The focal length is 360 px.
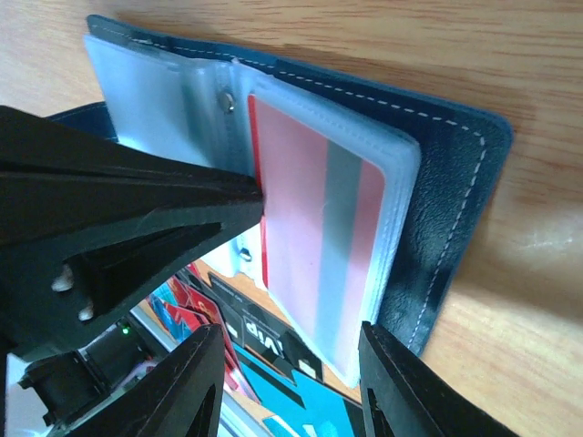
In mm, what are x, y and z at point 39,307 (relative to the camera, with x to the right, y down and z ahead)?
(-62, 23, 89)

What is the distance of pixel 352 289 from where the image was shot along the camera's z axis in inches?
3.84

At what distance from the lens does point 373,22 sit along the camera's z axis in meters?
0.07

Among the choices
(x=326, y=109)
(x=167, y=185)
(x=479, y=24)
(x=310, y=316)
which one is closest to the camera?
(x=479, y=24)

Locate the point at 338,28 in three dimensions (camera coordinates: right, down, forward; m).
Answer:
(0.011, -0.042, 0.080)

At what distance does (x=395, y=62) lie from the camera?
0.245 ft

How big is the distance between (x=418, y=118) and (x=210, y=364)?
7.3 centimetres

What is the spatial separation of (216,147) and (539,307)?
0.10 m

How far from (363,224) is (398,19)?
4.3cm

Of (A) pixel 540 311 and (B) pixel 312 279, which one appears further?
(B) pixel 312 279

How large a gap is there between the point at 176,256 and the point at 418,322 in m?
0.08

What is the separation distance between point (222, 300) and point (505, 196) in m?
0.18

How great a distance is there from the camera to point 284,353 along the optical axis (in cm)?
19.4

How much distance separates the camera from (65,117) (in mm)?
158

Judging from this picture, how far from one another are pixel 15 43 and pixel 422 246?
304 mm

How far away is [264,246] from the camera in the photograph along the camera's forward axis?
0.14 m

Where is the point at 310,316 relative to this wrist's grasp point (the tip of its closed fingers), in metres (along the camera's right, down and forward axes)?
(0.007, 0.002, 0.031)

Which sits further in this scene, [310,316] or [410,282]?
[310,316]

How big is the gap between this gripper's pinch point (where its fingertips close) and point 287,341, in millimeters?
93

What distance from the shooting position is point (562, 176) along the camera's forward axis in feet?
0.21

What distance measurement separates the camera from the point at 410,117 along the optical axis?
0.07 m

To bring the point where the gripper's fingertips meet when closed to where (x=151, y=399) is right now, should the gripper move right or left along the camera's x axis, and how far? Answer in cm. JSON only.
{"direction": "left", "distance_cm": 2.3}

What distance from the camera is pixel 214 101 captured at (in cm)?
11.0

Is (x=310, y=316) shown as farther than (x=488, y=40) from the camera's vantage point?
Yes

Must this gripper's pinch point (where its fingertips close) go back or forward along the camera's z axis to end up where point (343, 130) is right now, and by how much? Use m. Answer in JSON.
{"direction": "back", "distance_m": 0.018}

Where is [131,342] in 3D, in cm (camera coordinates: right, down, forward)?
(-20.8, 16.8, 47.0)

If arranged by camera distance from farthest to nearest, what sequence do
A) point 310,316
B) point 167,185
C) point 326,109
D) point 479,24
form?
point 310,316 → point 167,185 → point 326,109 → point 479,24
